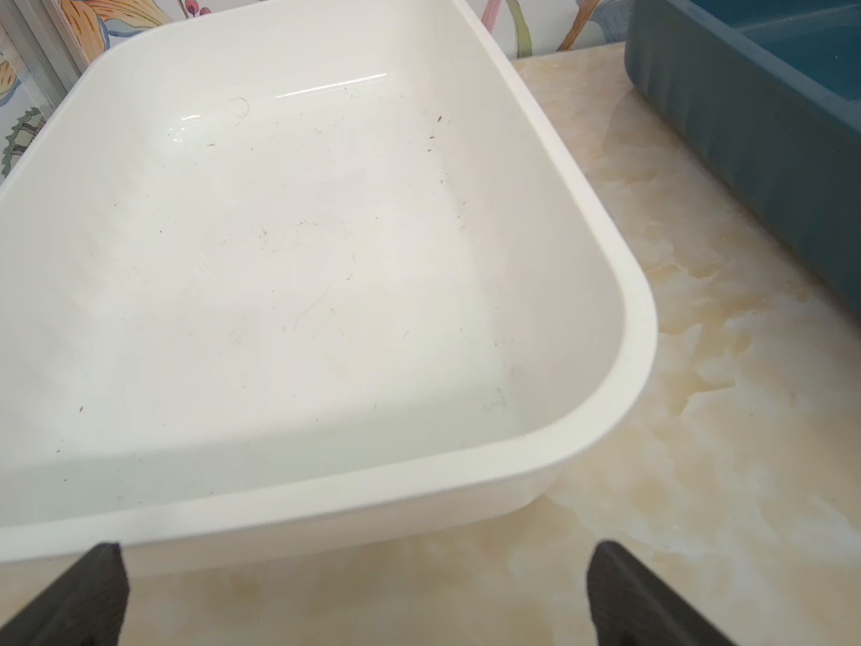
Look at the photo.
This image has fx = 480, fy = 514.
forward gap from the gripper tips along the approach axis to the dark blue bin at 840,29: 11.3 in
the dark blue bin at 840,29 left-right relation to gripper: Right
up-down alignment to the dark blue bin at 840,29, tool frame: Up by 3.6 in
